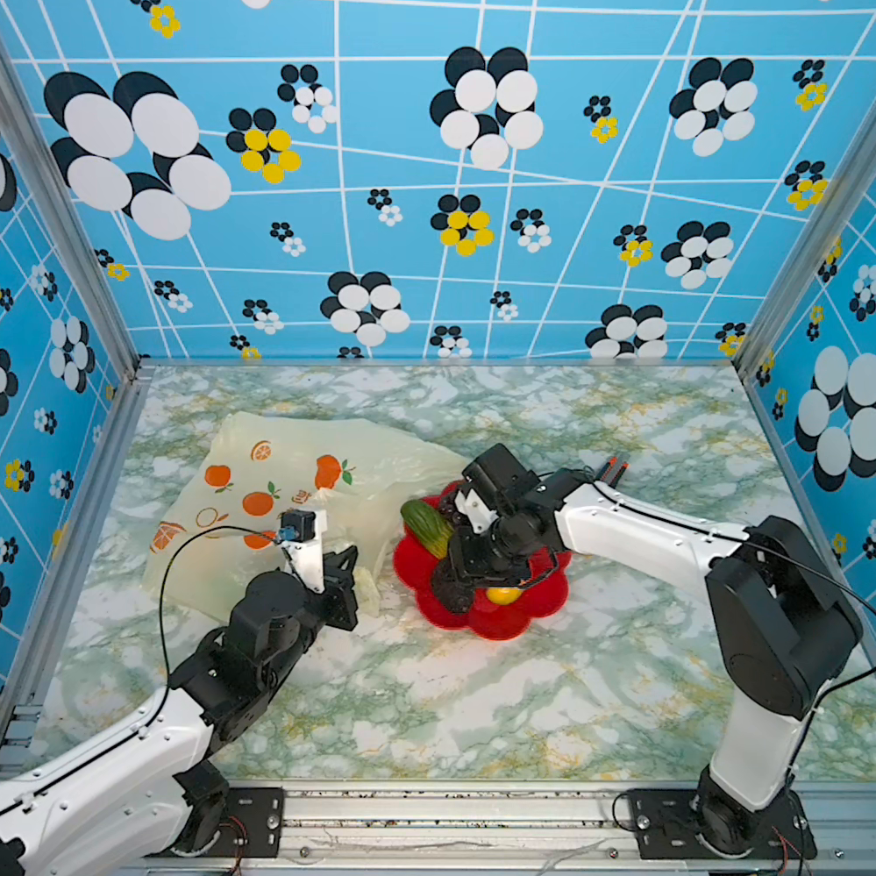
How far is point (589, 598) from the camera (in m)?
0.929
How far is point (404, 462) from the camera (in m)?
0.928
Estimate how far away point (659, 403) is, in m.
1.167
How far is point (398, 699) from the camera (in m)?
0.846
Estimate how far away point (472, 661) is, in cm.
88.0
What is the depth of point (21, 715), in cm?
86.0
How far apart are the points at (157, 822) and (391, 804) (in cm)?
29.7
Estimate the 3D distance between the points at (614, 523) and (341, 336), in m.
0.719
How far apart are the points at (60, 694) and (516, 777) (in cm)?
59.9
